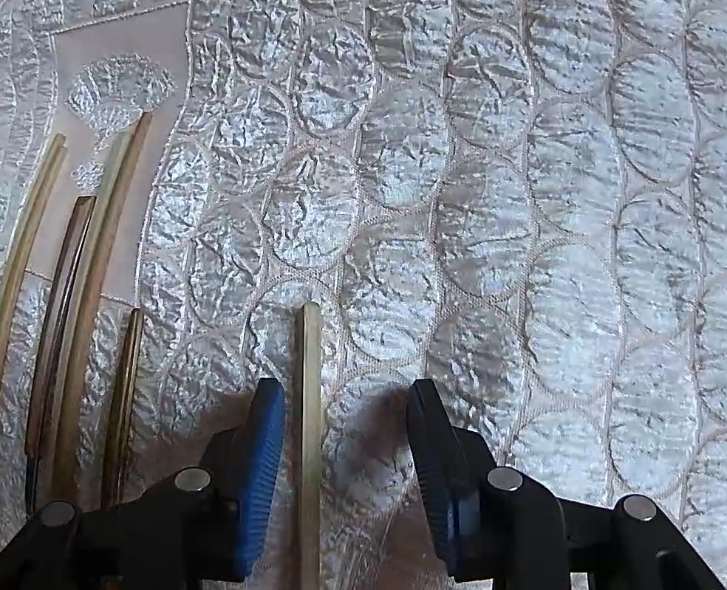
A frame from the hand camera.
the surface at (213, 551) depth (millimeters): 61
more distant: the surface at (169, 238) or the surface at (663, 245): surface at (169, 238)
estimated depth of the surface at (299, 152) (millimeters): 151
additional distance the surface at (496, 244) beyond the surface at (521, 539) (millimeters): 65
camera depth of the surface at (425, 173) (millimeters): 141
